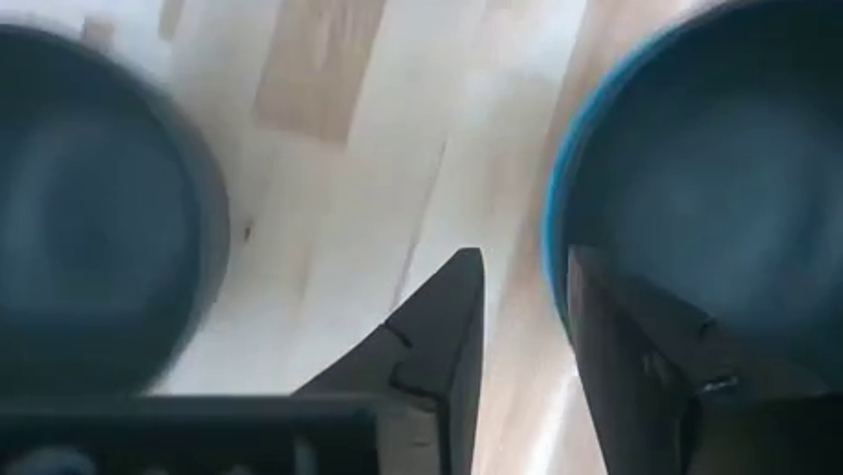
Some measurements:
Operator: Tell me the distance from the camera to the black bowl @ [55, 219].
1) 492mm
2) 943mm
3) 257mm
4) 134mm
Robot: 3
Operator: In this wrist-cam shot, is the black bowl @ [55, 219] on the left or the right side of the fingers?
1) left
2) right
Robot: 1
